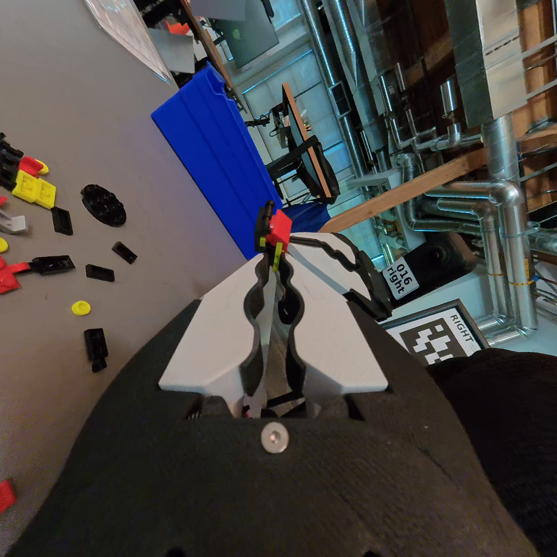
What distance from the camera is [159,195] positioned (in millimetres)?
255

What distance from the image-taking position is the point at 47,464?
3.61 inches

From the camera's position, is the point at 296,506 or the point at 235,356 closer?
the point at 296,506

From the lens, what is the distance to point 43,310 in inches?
4.41

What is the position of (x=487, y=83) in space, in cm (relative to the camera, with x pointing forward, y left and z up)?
(189.2, -169.5, 158.2)

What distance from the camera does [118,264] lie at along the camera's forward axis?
0.540 feet

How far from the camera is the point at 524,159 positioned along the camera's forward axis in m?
2.373

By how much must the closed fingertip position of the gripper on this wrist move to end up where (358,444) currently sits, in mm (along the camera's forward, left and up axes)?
(-103, -17, -49)

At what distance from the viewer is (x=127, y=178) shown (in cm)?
21.3

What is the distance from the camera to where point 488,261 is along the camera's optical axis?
2496 mm

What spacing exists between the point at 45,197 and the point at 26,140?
42 mm

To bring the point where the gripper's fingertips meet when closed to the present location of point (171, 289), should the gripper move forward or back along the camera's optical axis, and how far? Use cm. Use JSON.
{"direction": "forward", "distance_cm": 5.3}

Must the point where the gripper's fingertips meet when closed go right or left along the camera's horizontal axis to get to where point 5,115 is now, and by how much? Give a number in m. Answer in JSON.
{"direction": "left", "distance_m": 0.156}

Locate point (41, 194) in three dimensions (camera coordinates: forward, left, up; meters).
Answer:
(0.130, 0.132, 0.047)

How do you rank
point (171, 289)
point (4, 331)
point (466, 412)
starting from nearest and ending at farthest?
point (4, 331)
point (171, 289)
point (466, 412)

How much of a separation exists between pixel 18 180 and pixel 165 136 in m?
0.261

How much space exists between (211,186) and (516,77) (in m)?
2.924

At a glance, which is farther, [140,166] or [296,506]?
[140,166]

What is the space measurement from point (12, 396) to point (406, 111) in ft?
16.003

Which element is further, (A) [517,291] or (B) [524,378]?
(A) [517,291]

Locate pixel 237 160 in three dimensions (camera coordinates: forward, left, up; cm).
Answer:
(35.0, 6.1, 17.6)

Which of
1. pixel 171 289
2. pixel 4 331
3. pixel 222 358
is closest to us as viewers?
pixel 222 358

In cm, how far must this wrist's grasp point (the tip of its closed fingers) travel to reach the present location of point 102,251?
11.8

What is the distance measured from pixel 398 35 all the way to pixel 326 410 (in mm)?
5227

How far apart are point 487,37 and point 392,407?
301.4 cm

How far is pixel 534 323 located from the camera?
2.326 m

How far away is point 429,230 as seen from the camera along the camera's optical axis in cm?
348.3
